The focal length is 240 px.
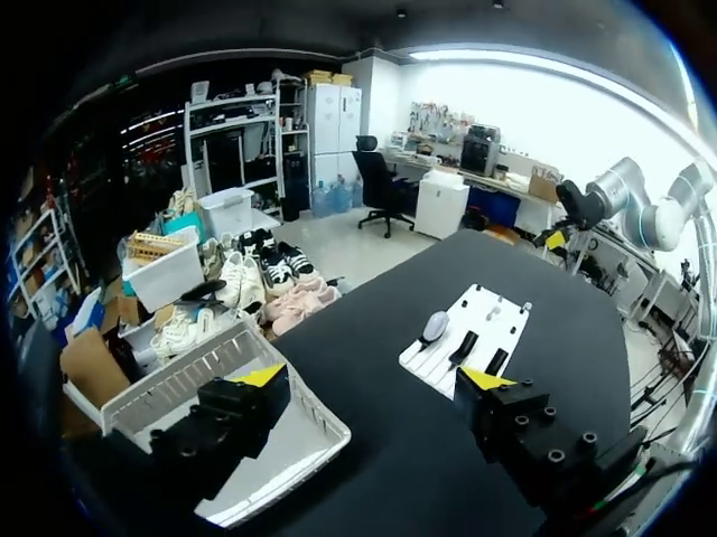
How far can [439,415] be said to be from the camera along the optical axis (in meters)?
0.289

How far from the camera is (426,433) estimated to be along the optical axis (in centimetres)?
26.7

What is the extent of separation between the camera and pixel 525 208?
256.4 centimetres

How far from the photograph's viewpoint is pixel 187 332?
605 mm

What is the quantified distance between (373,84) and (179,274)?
3.686 m

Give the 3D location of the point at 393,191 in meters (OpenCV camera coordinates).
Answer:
(0.200, -0.953, 2.374)

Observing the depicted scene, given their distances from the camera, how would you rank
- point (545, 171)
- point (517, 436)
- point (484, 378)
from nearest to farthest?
point (517, 436), point (484, 378), point (545, 171)

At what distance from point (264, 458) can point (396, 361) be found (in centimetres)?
25.4

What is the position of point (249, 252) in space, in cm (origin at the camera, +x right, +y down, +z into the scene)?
(-60.5, -14.3, 102.1)

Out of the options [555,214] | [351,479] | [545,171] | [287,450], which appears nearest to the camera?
[351,479]

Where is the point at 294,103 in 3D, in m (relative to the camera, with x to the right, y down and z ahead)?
(-1.172, -2.592, 2.560)

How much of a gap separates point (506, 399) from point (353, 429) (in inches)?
10.46

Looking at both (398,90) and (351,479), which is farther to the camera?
(398,90)

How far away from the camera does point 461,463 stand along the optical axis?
22.5cm

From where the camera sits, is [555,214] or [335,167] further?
[335,167]

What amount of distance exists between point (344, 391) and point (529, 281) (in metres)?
0.575

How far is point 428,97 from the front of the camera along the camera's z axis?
9.142 feet

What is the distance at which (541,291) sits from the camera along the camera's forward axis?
540 mm

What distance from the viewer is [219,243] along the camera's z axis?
3.340 feet

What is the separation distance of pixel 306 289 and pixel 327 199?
7.918 feet

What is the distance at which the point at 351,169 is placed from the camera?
3.378 m

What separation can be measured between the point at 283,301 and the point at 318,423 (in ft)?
1.827

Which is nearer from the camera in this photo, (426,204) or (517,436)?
(517,436)
